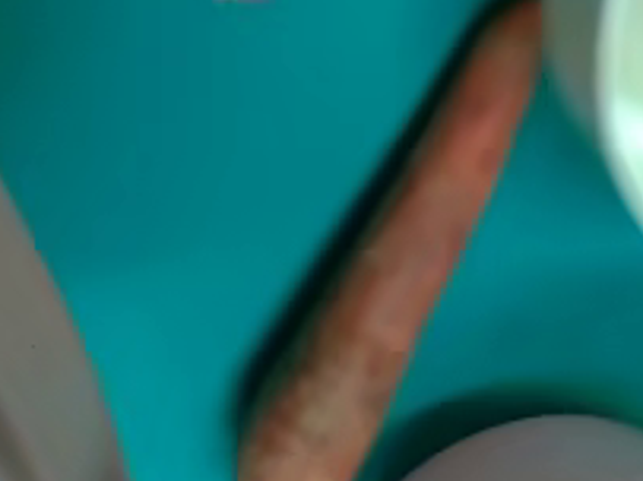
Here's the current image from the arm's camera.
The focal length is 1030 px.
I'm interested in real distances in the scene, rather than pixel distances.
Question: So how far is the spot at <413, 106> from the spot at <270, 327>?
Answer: Estimated: 6.0 centimetres.

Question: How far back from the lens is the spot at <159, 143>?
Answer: 21.9 centimetres or so.

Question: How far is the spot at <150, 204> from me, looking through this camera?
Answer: The spot at <150, 204> sits about 22.3 centimetres away.

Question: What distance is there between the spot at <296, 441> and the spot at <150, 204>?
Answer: Roughly 6.2 centimetres.

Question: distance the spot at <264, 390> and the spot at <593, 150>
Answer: Just about 9.2 centimetres.

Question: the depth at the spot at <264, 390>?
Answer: I'd say 23.8 centimetres.

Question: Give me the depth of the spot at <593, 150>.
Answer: Roughly 24.9 centimetres.

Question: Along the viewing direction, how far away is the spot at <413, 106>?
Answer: 23.2 centimetres from the camera.

